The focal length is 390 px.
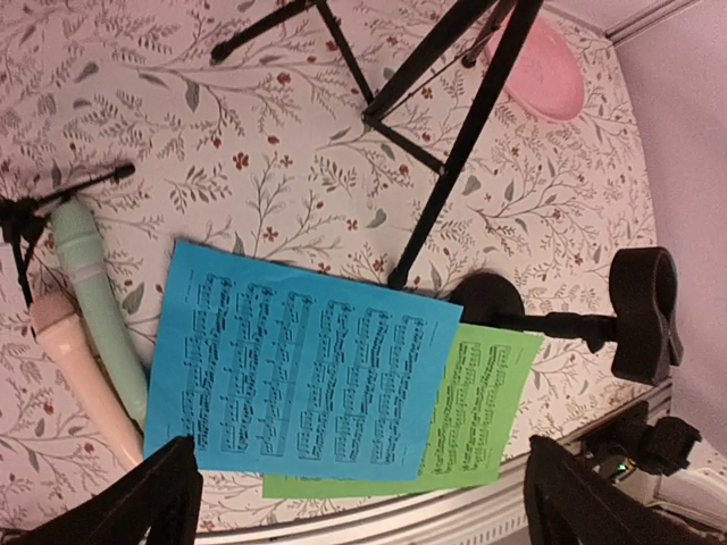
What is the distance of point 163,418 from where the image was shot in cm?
29.8

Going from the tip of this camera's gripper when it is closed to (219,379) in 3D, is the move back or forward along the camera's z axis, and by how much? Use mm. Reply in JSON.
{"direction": "forward", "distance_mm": 241}

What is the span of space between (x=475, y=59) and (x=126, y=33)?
421 millimetres

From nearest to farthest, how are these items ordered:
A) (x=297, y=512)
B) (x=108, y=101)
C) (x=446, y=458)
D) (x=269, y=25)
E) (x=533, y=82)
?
(x=269, y=25) → (x=108, y=101) → (x=297, y=512) → (x=446, y=458) → (x=533, y=82)

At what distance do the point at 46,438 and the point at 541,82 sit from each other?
0.78 meters

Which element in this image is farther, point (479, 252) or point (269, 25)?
point (479, 252)

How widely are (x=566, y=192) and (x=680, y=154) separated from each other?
1.104 ft

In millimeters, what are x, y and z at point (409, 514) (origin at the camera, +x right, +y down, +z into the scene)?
(58, 293, 394)

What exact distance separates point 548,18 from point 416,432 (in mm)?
687

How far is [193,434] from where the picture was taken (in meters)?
0.31

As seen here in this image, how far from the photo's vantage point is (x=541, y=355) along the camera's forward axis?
0.47 m

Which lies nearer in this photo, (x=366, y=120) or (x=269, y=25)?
(x=269, y=25)

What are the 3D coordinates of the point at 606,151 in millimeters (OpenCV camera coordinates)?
(413, -196, 542)

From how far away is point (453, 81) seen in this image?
0.45 m

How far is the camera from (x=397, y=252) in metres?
0.41

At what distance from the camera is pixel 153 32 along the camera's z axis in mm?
331

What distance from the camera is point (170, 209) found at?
335mm

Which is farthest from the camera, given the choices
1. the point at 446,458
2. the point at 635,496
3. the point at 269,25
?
the point at 635,496

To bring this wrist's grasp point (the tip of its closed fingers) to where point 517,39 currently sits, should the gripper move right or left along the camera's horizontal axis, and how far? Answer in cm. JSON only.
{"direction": "right", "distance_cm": 8.7}

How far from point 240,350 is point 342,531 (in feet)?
0.79

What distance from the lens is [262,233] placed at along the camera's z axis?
1.189ft

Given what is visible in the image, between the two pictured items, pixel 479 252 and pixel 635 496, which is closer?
pixel 479 252

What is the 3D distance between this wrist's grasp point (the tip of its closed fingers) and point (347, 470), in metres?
0.32

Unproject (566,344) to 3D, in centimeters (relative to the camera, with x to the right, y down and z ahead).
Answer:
(28.7, 10.7, 48.2)

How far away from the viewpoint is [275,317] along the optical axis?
36.1cm

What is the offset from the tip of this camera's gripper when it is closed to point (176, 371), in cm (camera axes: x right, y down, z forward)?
(-16.6, 4.2, 22.1)

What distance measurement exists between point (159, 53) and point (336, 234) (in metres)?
0.28
